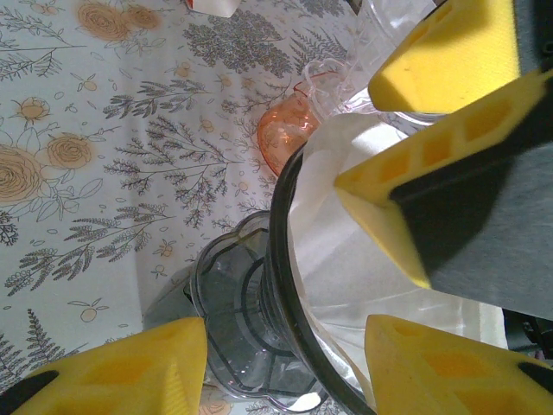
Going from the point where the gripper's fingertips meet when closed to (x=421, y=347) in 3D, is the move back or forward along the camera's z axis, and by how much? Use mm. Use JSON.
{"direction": "back", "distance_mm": 23}

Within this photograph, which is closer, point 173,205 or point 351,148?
point 351,148

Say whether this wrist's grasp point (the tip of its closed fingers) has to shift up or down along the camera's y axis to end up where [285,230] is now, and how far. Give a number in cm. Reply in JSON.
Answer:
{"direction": "up", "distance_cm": 2.8}

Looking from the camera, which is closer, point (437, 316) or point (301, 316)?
point (301, 316)

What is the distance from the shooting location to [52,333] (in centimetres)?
19.2

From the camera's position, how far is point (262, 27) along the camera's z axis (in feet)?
1.43

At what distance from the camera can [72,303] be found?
20.3 centimetres

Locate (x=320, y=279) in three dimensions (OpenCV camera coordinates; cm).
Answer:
(2.0, 3.5, 16.4)

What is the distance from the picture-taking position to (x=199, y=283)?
0.497ft

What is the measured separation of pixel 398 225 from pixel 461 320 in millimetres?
86

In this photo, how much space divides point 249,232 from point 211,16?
324 mm

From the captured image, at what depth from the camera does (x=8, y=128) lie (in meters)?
0.22

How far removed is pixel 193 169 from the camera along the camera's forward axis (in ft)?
0.95

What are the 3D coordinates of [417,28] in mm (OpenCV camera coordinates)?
(59, -77, 143)

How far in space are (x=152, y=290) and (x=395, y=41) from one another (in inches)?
8.98

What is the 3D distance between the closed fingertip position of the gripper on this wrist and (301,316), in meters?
0.008

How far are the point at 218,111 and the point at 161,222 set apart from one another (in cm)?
13.6

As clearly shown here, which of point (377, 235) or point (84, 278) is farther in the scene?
point (84, 278)

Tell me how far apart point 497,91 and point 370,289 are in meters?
0.10

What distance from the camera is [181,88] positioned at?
31.9 cm

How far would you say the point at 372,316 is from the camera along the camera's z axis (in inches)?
3.43

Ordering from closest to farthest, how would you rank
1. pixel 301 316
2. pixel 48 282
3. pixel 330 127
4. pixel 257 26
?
pixel 301 316 → pixel 330 127 → pixel 48 282 → pixel 257 26

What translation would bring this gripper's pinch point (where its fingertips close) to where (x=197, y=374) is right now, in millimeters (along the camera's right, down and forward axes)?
(-23, 9, -8)

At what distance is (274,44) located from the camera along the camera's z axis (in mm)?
435

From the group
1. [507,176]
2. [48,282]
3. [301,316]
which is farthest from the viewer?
[48,282]

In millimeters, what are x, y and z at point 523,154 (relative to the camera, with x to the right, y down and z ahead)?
(42, -9, 57)

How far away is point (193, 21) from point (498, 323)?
390 mm
